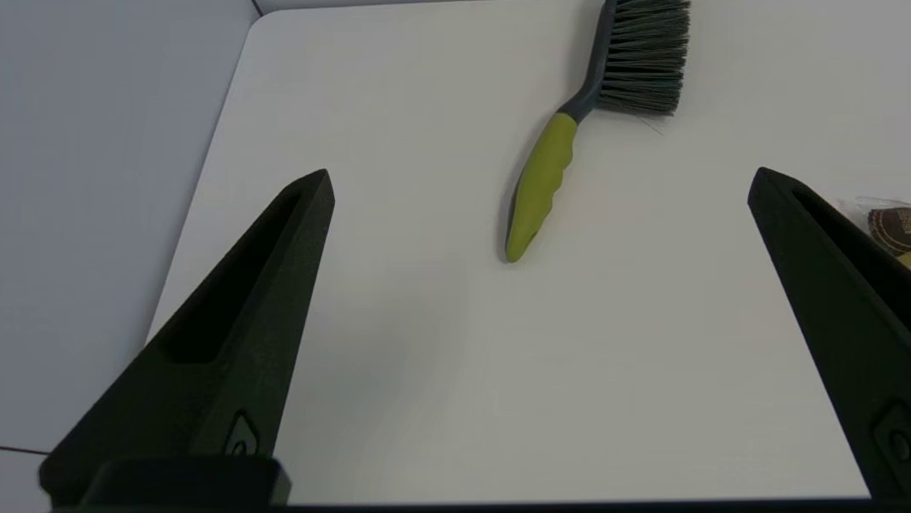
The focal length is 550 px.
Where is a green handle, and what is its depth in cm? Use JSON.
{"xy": [550, 158], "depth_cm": 39.6}
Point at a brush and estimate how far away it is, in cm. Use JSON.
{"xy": [641, 38], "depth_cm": 43.7}
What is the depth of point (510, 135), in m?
0.449
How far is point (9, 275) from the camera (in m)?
0.305
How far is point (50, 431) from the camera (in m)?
0.331
